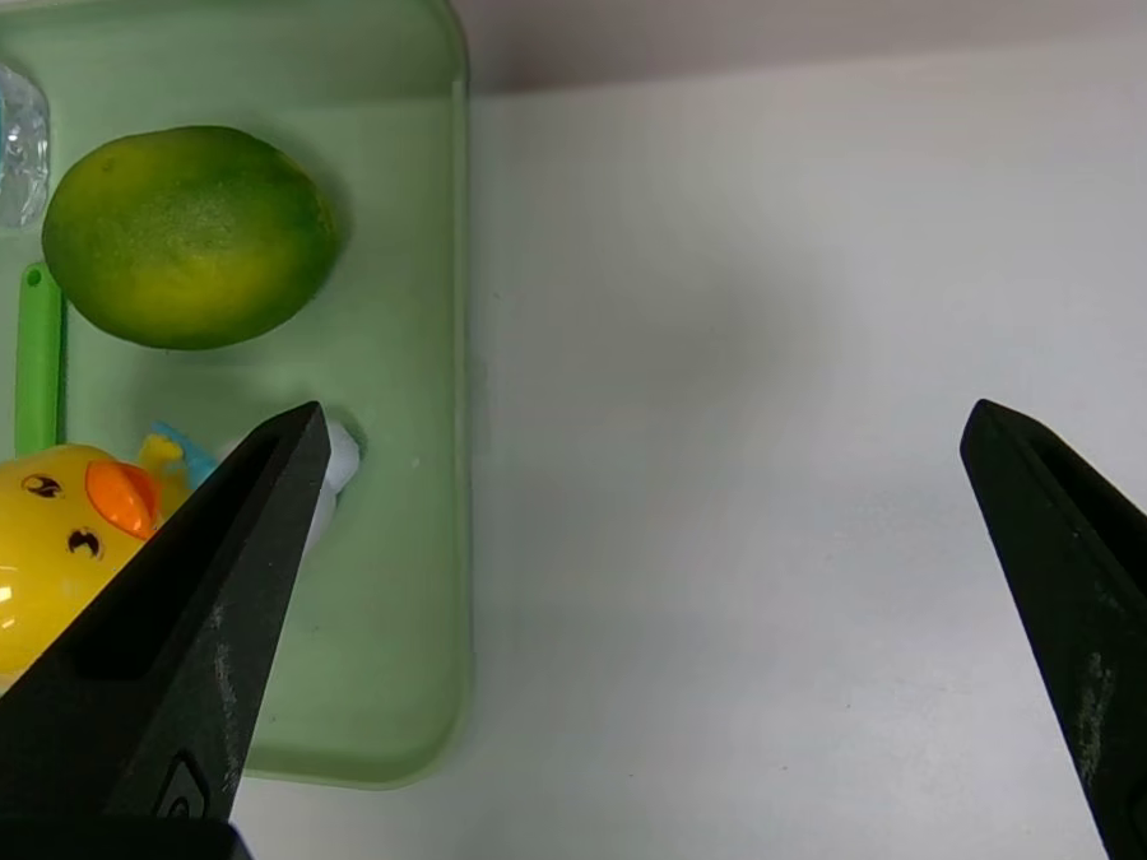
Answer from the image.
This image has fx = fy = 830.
<question>What's the camera depth reading for the lime?
A: 0.147 m B: 0.364 m C: 0.573 m D: 0.231 m</question>
<answer>D</answer>
<question>In this image, is the lime narrower than 0.17 m?
A: No B: Yes</question>
<answer>B</answer>
